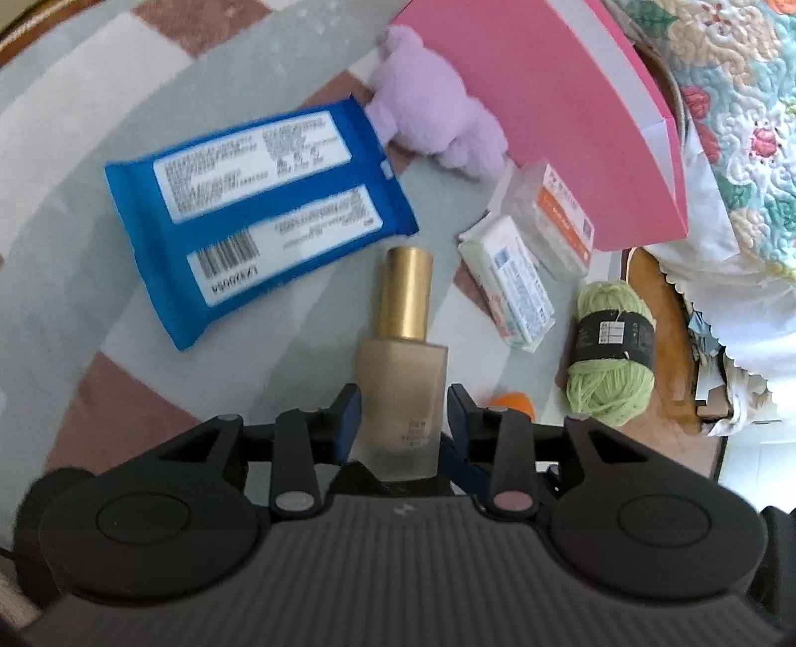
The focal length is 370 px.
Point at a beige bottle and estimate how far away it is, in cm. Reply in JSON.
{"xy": [402, 372], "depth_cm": 15.2}
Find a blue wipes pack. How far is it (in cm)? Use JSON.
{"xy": [230, 214], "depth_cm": 13.8}
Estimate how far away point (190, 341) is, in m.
0.123
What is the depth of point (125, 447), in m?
0.109
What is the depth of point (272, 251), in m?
0.148
